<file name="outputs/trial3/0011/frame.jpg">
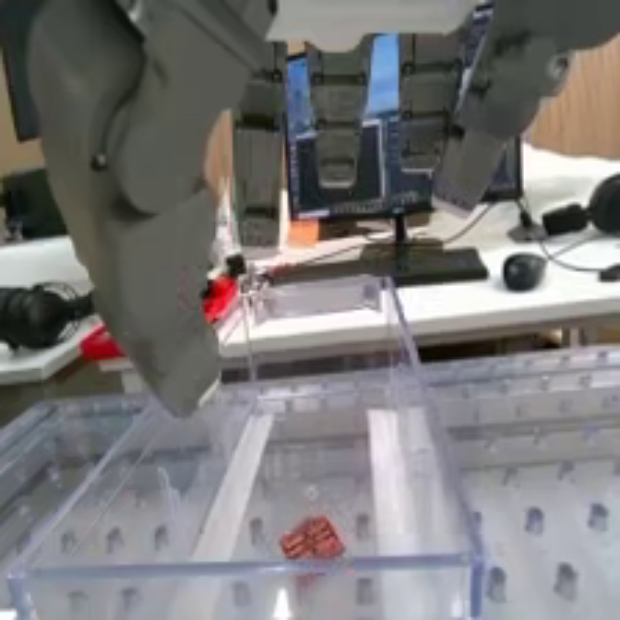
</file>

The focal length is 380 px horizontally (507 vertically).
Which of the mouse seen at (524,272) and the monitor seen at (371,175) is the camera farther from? The monitor
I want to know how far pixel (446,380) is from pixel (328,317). 0.093 meters
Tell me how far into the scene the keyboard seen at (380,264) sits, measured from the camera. 0.828 meters
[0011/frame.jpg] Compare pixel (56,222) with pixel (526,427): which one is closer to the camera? Pixel (526,427)
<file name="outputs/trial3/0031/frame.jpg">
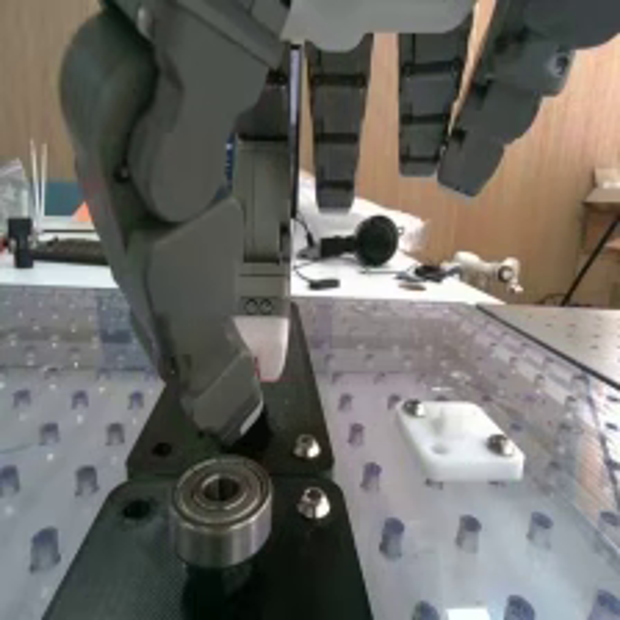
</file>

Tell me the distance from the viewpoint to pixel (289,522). 0.104 meters
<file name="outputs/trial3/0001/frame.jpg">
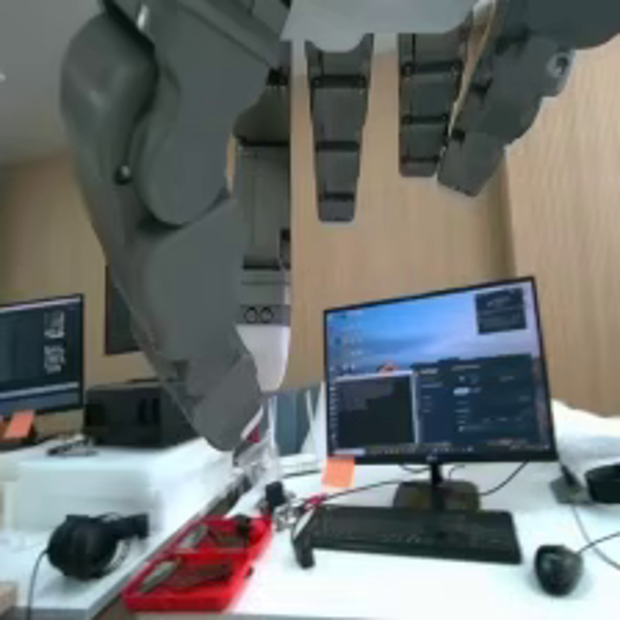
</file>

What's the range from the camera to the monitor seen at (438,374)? 0.955 meters
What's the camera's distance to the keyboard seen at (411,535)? 0.774 meters
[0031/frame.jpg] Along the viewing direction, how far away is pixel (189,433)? 0.138 meters
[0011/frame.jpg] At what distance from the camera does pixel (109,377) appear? 0.701 meters
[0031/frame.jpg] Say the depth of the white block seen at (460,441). 0.146 meters
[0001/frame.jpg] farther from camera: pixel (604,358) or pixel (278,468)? Pixel (604,358)
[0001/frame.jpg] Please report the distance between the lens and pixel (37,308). 1.391 meters
